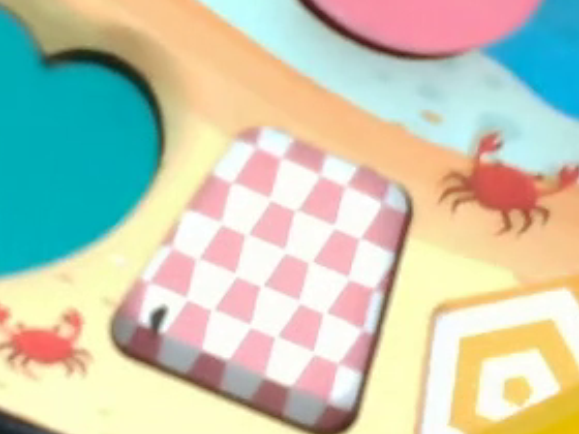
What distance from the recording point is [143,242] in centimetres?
14.7

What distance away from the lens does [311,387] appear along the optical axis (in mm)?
155

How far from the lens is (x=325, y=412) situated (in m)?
0.156

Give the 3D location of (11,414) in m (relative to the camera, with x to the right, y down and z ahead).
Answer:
(-0.035, 0.025, 0.153)

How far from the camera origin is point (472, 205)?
0.151 m

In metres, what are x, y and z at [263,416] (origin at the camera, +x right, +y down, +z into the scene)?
(-0.003, 0.024, 0.152)

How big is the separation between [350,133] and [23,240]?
0.040m

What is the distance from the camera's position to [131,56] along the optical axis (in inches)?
5.64

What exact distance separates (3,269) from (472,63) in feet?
0.194

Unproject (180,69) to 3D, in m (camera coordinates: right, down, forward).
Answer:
(-0.013, -0.017, 0.144)

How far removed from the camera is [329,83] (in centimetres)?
14.7

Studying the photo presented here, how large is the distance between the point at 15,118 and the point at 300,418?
0.169ft

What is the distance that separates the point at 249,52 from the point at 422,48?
20 millimetres

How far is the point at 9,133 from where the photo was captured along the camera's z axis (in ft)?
0.448

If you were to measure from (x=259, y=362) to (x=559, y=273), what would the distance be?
0.037 metres

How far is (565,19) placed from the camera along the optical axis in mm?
149

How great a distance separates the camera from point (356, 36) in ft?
0.471

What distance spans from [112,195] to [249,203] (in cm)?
1.9
